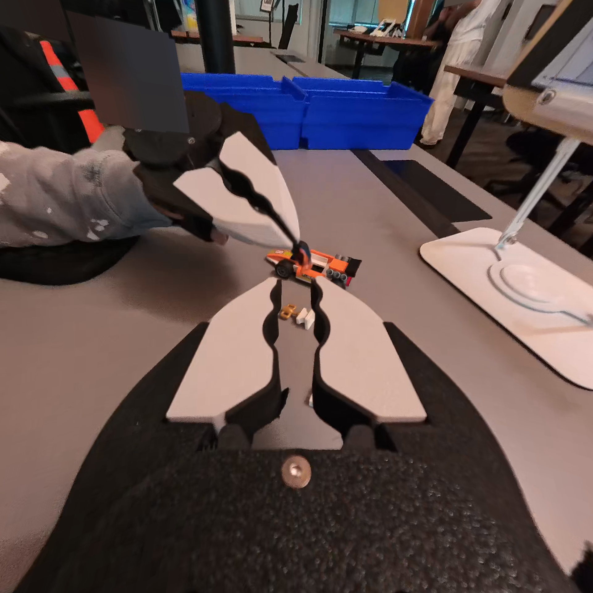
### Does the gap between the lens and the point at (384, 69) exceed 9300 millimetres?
no

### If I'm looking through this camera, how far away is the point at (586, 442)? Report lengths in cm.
about 19.7 centimetres

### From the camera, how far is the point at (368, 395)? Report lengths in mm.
about 68 millimetres

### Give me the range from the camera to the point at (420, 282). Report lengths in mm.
about 307 millimetres

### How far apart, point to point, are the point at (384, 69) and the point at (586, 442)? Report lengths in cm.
about 616.5 centimetres

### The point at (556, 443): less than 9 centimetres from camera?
no

